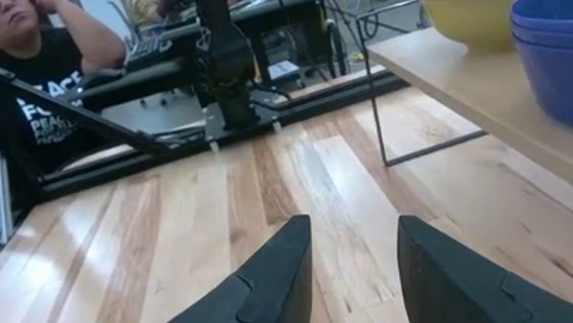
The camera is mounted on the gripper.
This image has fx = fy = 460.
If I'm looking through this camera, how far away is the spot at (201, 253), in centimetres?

50.6 cm

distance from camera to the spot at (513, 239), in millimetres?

382 mm

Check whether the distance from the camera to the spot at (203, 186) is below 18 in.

No

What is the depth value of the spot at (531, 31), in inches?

8.0 in

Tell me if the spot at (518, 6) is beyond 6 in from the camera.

Yes

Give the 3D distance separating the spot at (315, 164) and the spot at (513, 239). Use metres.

0.294 m

